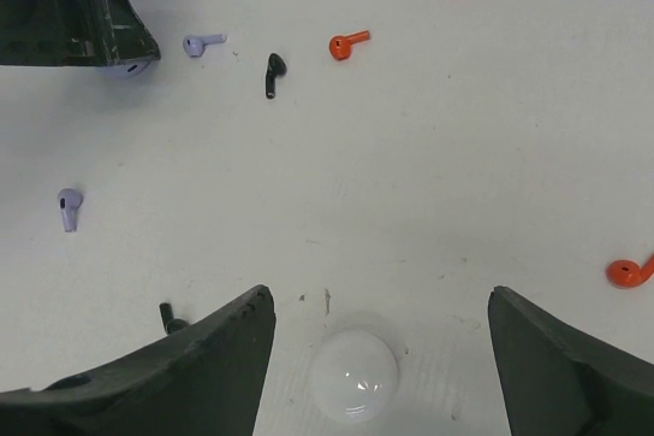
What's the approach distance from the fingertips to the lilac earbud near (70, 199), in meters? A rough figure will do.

0.15 meters

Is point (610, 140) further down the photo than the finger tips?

no

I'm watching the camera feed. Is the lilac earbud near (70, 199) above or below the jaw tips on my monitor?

above

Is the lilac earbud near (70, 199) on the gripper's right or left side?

left

